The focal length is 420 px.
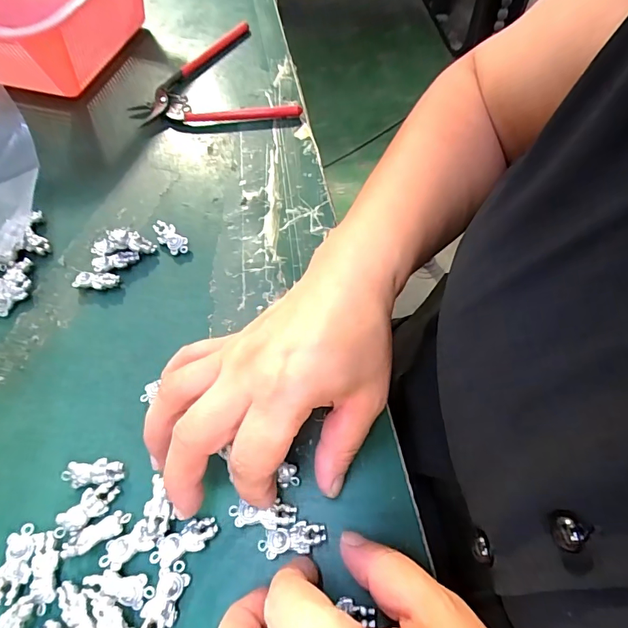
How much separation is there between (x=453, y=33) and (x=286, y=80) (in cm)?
177.9

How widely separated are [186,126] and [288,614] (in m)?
0.359

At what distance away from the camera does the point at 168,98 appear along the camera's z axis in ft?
1.222

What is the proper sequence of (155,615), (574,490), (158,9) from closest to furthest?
(574,490) < (155,615) < (158,9)

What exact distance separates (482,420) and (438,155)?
0.566ft

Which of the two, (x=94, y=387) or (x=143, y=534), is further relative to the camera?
(x=94, y=387)

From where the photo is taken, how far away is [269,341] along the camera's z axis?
0.631ft

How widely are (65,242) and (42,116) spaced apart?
15.8 cm

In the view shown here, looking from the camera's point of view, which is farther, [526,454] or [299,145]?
[299,145]

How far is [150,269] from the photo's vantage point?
0.298 metres

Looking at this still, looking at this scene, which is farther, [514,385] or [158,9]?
[158,9]

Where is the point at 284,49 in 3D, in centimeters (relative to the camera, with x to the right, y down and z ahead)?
(-2.8, -25.7, 41.4)

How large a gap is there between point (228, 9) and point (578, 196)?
0.470 meters

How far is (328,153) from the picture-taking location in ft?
4.803

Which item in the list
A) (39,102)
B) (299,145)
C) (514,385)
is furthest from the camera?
(39,102)

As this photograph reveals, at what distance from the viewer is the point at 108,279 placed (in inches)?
11.18

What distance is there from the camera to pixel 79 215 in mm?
323

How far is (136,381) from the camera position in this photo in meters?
0.256

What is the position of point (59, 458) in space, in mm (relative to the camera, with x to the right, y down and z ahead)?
(-142, 81, 237)

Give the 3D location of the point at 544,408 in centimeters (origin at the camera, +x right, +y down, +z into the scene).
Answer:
(7.7, 3.1, 14.1)

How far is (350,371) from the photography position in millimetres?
191

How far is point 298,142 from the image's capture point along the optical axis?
35.7 centimetres

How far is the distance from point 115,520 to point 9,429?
9.1 cm
